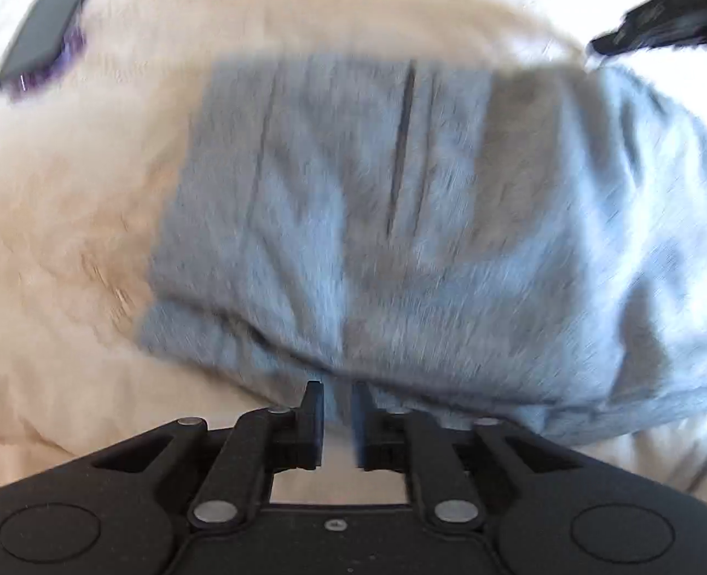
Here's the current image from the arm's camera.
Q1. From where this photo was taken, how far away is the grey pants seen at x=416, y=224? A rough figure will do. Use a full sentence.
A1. In camera coordinates, the grey pants seen at x=416, y=224 has a depth of 17 centimetres.

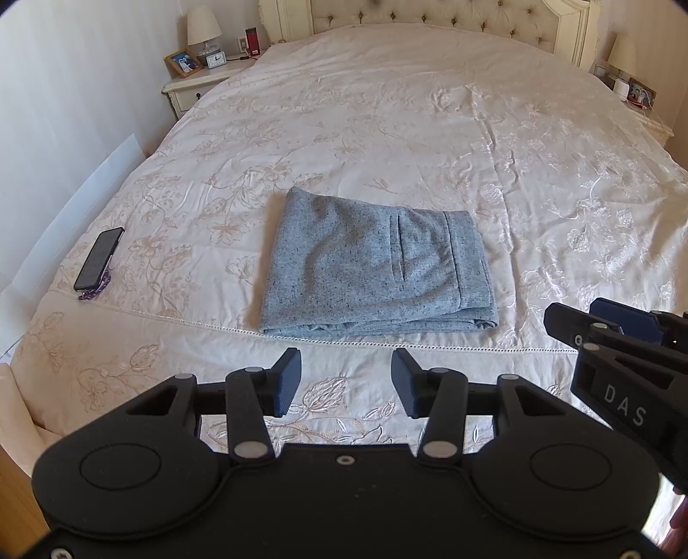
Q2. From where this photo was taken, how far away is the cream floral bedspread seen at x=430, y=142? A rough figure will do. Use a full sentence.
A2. In camera coordinates, the cream floral bedspread seen at x=430, y=142 has a depth of 63 centimetres.

